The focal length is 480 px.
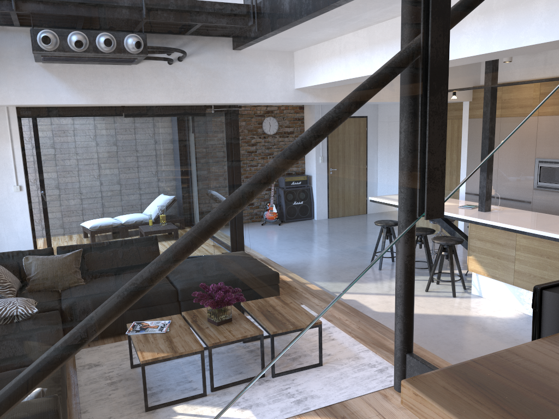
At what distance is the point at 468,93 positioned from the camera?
0.57 meters

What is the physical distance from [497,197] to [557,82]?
708cm

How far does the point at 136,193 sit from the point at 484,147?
1.38ft

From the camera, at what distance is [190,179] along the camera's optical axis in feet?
1.47

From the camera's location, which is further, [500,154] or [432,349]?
[500,154]

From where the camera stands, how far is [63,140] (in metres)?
0.40

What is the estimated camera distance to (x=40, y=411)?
1.39 ft

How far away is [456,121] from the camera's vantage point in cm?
57

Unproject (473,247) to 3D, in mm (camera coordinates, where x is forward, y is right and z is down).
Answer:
(5384, 2153, 345)

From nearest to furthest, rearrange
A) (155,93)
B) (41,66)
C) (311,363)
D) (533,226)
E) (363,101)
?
(41,66) < (155,93) < (363,101) < (311,363) < (533,226)

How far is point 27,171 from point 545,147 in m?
7.09

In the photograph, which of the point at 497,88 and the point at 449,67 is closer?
the point at 449,67

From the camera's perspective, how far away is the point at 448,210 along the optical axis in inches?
228

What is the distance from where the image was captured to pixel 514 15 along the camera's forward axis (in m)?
0.59

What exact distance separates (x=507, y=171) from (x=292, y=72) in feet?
23.8

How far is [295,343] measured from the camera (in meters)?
3.96

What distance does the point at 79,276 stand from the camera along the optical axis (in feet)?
1.38

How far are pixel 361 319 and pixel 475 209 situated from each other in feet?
7.32

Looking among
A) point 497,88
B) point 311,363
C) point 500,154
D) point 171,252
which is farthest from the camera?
point 500,154

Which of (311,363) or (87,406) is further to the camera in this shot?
(311,363)

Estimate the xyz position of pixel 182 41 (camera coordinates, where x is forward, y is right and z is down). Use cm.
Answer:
(43, -9, -15)

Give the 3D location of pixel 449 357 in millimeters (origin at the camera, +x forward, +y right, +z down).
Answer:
(4076, 1432, 1185)

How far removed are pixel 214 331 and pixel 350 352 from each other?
11.4 feet
